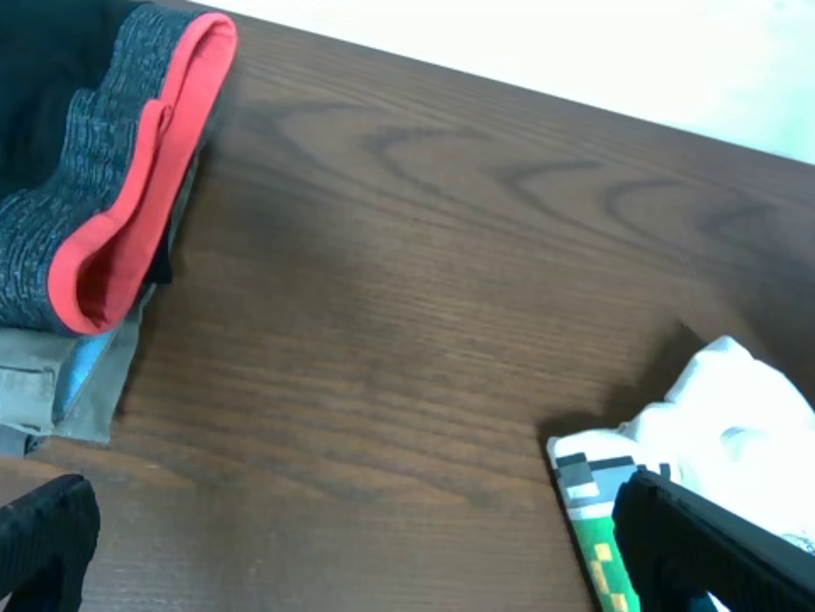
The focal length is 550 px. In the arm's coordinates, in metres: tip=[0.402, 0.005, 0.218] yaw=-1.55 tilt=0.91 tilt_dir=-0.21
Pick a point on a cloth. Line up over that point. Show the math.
Cloth: at (9, 113)
Spot straight below the gripper: (236, 534)
Error right in the picture ≈ -0.134 m
Error up in the picture ≈ 0.187 m
Picture right, in the arm's axes = (cos(yaw), sin(yaw)) = (cos(-1.55), sin(-1.55)) = (0.021, -1.000)
Picture up, in the arm's axes = (-sin(yaw), cos(yaw)) = (1.000, 0.021)
Move = error right × picture right + error up × picture up = -0.134 × (0.021, -1.000) + 0.187 × (1.000, 0.021) = (0.184, 0.138) m
Goal = tip + move = (0.402, 0.005) + (0.184, 0.138) = (0.586, 0.143) m
Length of the move = √(0.184² + 0.138²) = 0.230 m
Already lined up (within 0.02 m)? 0.230 ≥ 0.02, so no
